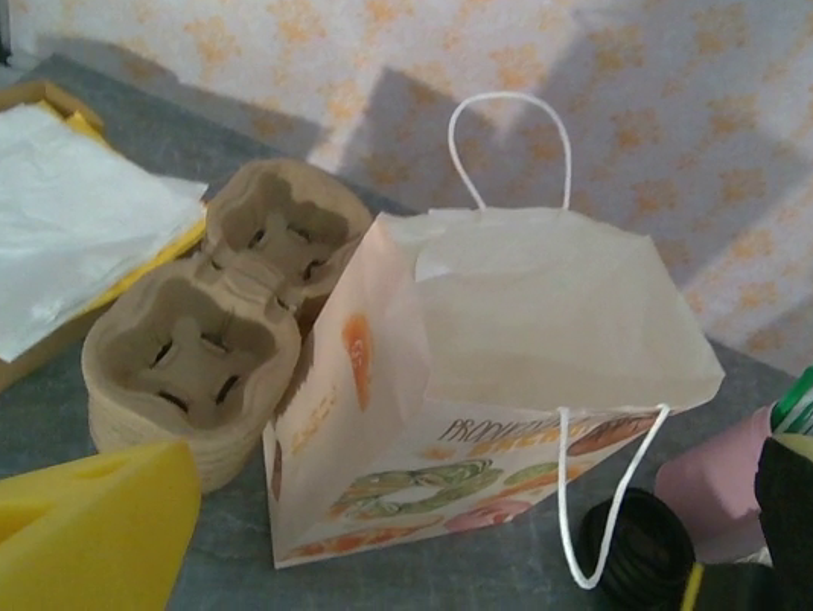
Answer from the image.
how far is the cardboard cup carrier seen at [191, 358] off the gripper centerline, left or right? Tell me briefly.

Around 180 mm to the left.

How far ahead, along the approach direction, is the printed paper bag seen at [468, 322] from the gripper fingers? Tell me briefly.

192 mm from the fingertips.

What's the left-right separation from the fingertips to the printed paper bag? Tell me briefly.

About 3 mm to the left.

How far forward until the jaws are level with the cardboard cup carrier? Tell me briefly.

238 mm along the approach axis.

